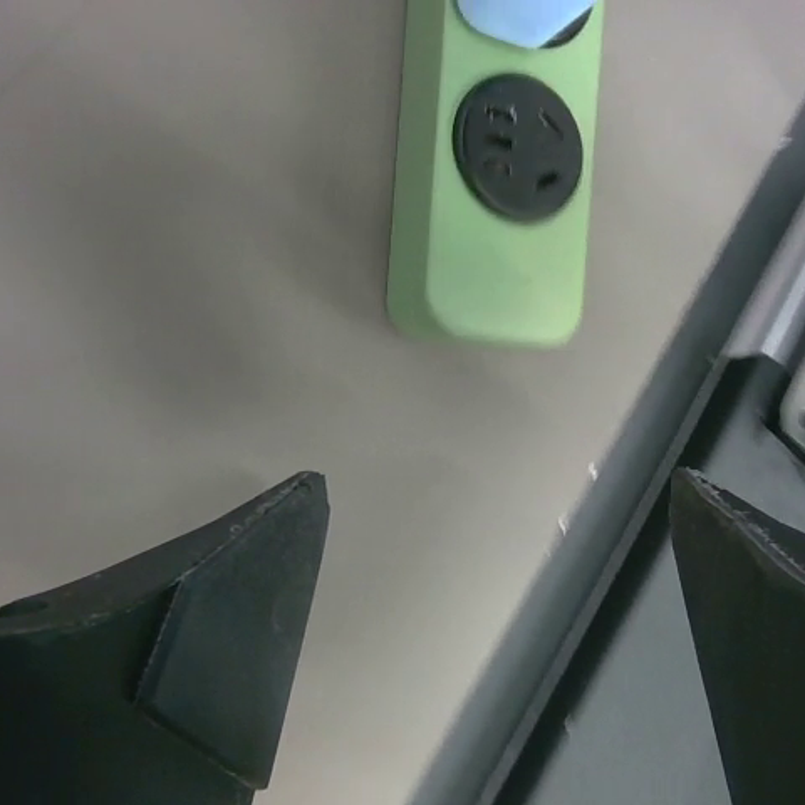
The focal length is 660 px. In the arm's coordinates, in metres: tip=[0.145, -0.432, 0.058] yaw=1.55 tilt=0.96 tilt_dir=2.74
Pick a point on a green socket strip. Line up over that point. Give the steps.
Green socket strip: pixel (480, 275)
Going straight down, the gripper lands at: (422, 469)
Gap right in the picture ≈ 0.004 m
Gap up in the picture ≈ 0.052 m
Picture right, in the arm's axes = (cos(yaw), sin(yaw)) = (cos(1.55), sin(1.55)) = (0.021, 1.000)
Picture up, in the arm's axes = (-sin(yaw), cos(yaw)) = (-1.000, 0.021)
Move = gap right × picture right + gap up × picture up = 0.004 × (0.021, 1.000) + 0.052 × (-1.000, 0.021) = (-0.052, 0.005) m
Target = tip + move = (0.145, -0.432) + (-0.052, 0.005) = (0.093, -0.427) m
Distance to move = √((-0.052)² + 0.005²) = 0.052 m
Already lined up (within 0.02 m)? 0.052 ≥ 0.02, so no
